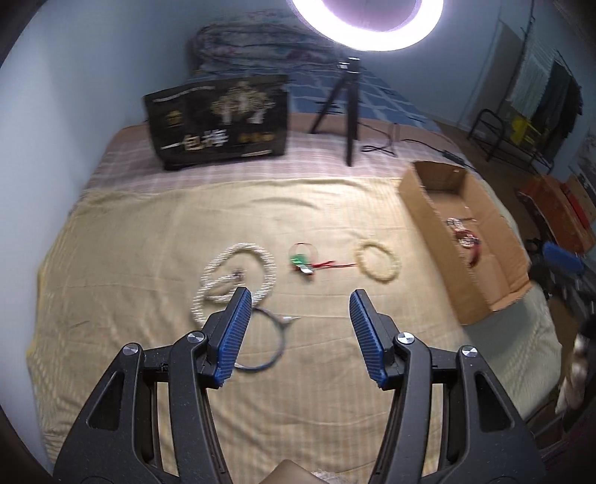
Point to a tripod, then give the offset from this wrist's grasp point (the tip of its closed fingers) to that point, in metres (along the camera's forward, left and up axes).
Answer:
(352,111), offset (0.231, -0.096, 0.255)

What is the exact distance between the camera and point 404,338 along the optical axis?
0.073 meters

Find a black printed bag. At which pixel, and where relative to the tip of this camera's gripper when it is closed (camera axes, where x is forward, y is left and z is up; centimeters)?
(220, 123), offset (19.2, 12.5, 21.4)

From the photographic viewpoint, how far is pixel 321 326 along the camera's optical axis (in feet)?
0.752

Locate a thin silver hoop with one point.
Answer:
[270, 346]

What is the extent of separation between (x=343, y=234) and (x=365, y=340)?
0.738 feet

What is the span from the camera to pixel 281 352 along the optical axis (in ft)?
0.687

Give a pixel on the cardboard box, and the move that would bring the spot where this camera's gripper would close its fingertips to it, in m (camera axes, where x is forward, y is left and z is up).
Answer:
(428, 209), offset (0.148, -0.179, 0.070)

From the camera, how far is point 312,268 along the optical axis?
0.881ft

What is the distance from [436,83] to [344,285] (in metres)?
2.024

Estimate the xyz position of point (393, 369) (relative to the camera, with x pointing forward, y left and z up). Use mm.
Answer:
(64, -33, -46)

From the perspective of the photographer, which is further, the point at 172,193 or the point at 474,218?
the point at 474,218

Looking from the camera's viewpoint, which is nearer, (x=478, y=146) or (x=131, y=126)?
(x=131, y=126)

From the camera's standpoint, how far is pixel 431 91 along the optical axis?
4.626ft

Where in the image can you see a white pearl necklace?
(235, 276)

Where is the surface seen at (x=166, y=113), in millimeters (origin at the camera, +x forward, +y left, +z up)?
(280, 207, 190)

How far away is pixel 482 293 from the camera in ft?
0.634

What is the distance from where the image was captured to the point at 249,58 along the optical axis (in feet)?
2.650

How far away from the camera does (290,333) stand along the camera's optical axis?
0.222 meters

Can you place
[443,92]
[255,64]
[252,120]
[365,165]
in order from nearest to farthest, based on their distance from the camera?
[252,120] < [365,165] < [255,64] < [443,92]

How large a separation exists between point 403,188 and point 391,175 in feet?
0.222

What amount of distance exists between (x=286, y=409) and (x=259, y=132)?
15.16 inches

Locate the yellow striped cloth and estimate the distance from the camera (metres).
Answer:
(149, 231), 0.269 metres
